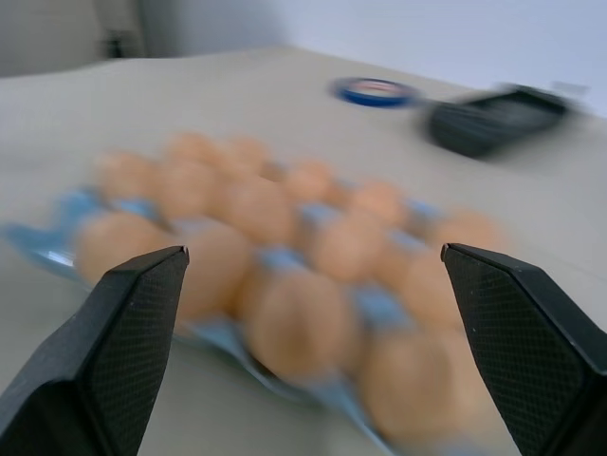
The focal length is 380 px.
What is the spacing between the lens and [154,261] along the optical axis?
0.082 metres

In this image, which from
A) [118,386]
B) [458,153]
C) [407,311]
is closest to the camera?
[118,386]

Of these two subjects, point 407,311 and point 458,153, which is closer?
point 407,311

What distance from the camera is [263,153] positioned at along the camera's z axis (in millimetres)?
286

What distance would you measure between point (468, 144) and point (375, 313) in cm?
29.3

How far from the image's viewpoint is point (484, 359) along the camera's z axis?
0.274ft

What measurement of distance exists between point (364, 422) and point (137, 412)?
0.090 metres

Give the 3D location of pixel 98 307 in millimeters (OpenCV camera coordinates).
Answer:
(-35, 14, 65)

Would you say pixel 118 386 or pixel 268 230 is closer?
pixel 118 386

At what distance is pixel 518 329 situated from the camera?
6.9 cm

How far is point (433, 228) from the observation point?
21.4 cm

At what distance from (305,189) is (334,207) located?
0.023 m

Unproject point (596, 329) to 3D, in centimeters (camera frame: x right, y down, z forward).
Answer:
(4.8, 1.7, 6.0)

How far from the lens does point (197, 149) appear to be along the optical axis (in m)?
0.265

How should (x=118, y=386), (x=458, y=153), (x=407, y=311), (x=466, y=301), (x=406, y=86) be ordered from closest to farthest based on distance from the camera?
1. (x=118, y=386)
2. (x=466, y=301)
3. (x=407, y=311)
4. (x=458, y=153)
5. (x=406, y=86)

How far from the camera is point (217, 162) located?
25.7 cm

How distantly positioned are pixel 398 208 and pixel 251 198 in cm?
8.7

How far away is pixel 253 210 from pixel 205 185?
40 mm

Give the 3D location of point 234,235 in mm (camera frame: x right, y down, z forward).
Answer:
(-30, 4, 178)

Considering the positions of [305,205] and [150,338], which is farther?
[305,205]

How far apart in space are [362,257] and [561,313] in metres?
0.119

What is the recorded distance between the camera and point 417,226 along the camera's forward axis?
219 millimetres

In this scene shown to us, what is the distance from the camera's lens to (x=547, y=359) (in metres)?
0.062
